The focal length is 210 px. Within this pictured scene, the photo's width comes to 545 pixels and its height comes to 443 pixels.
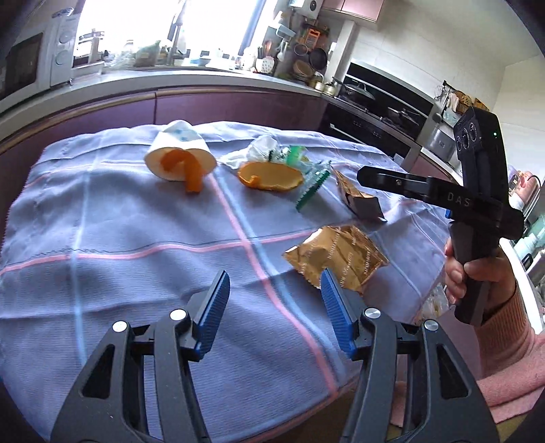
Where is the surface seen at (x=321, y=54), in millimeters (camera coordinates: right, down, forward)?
(468, -1681, 1598)

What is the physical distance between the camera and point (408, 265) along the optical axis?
23.5cm

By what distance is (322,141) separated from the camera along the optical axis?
1.589ft

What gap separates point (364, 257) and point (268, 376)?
136 millimetres

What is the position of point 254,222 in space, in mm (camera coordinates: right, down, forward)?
(-21, 2, 217)

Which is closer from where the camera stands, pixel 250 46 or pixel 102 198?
pixel 102 198

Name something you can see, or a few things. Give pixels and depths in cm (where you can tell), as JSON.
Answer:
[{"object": "lilac checked cloth", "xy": [119, 272], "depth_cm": 12.4}, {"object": "gold wrapper", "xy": [336, 257], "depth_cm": 17.9}, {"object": "pink sleeve", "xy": [503, 334]}, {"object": "tipped paper cup", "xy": [180, 137], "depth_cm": 23.2}, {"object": "green wrapper", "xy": [312, 186]}, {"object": "small brown packet", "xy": [359, 201], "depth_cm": 26.2}]

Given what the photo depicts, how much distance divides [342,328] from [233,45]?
187.3cm

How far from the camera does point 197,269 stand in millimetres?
150

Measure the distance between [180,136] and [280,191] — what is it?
0.495 feet

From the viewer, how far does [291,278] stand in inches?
6.94

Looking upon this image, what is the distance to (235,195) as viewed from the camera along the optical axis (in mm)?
241

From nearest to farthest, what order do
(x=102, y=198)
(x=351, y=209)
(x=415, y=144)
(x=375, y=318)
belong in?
(x=375, y=318), (x=102, y=198), (x=351, y=209), (x=415, y=144)

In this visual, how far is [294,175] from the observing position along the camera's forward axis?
271 mm

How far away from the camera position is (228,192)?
242mm

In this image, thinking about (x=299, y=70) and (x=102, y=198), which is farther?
(x=299, y=70)

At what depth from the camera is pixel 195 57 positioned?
90.4 centimetres

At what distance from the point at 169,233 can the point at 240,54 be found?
1.828 m
